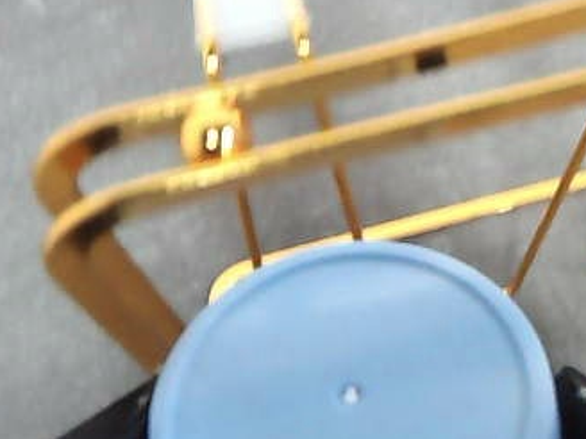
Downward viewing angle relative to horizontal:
61 degrees
